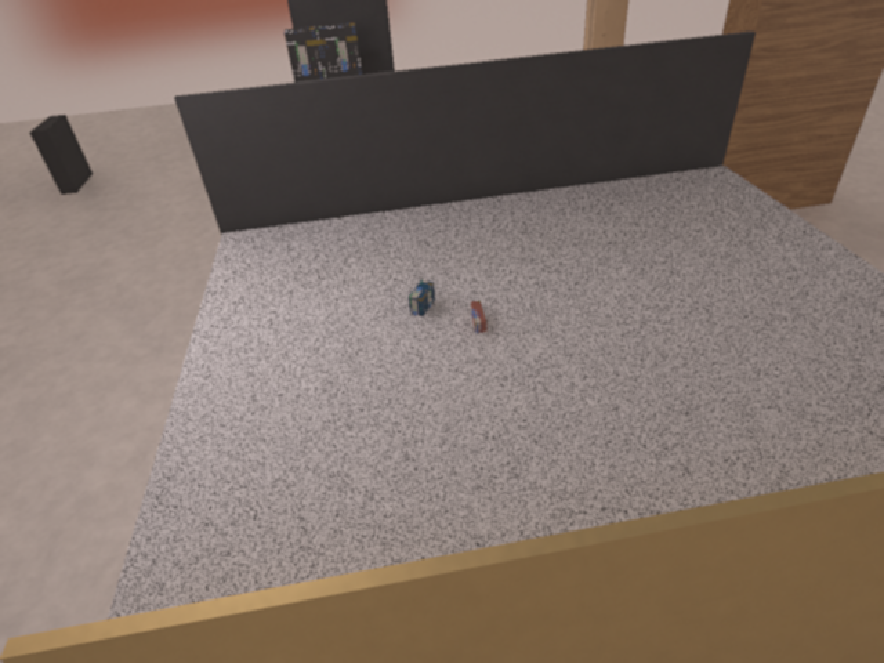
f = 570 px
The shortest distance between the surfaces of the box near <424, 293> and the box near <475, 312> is 3 inches.
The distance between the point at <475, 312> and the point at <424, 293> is 5 inches.
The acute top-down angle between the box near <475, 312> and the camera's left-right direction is 84°.
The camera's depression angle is 38°.
